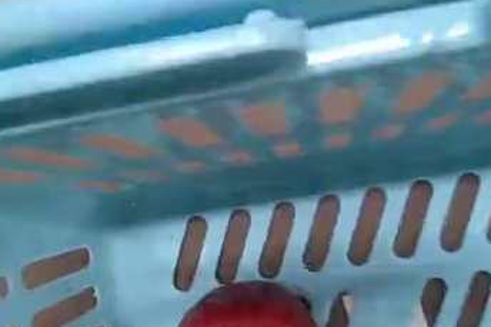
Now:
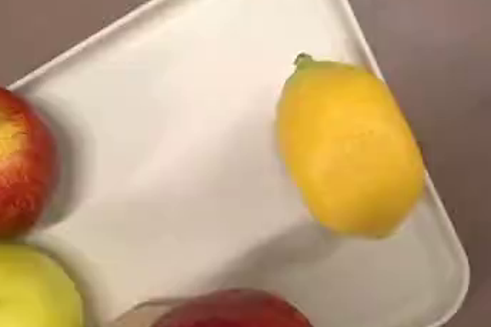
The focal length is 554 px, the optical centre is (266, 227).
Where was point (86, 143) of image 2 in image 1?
out of view
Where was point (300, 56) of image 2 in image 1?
out of view
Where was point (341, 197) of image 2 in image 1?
out of view
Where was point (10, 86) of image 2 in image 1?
out of view
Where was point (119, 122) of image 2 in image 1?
out of view
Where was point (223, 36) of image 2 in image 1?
out of view
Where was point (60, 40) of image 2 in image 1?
out of view
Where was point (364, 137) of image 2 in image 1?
out of view
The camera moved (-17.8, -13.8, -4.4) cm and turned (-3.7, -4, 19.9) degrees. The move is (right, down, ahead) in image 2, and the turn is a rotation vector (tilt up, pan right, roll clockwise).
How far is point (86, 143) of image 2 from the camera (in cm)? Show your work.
Match in image 1: out of view, so can't triangulate
Depth by eye: about 30.6 cm
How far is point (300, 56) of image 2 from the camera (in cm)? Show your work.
Match in image 1: out of view, so can't triangulate
Depth by eye: about 26.6 cm
